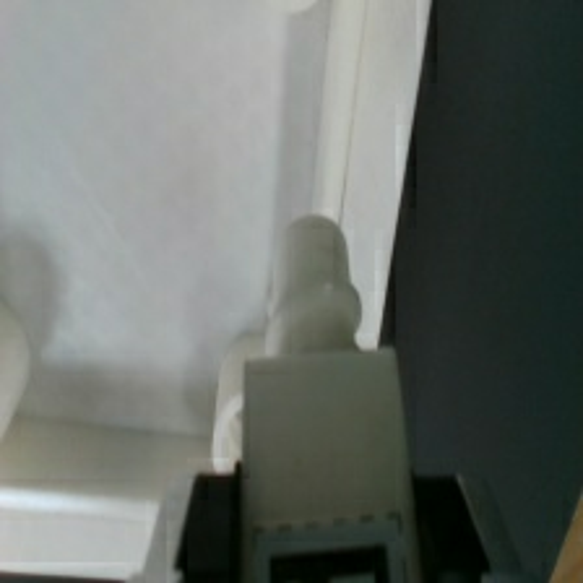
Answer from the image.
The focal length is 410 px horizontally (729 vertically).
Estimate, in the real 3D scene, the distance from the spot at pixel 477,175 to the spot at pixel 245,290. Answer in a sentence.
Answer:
The actual distance between the spot at pixel 477,175 and the spot at pixel 245,290 is close to 0.105m.
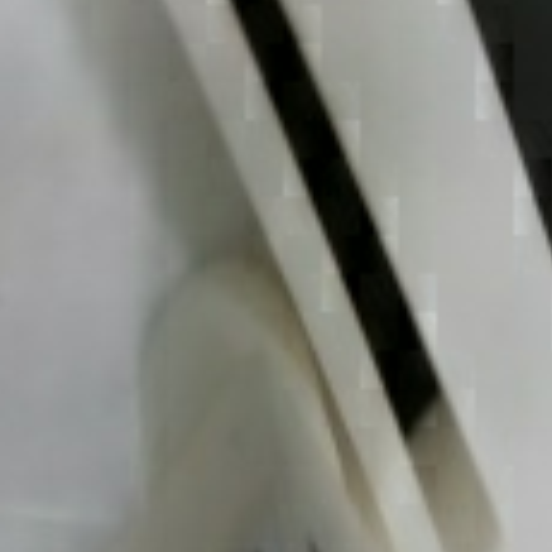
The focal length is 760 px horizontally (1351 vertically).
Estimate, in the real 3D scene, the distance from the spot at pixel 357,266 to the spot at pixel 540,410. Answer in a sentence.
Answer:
The actual distance between the spot at pixel 357,266 and the spot at pixel 540,410 is close to 0.034m.
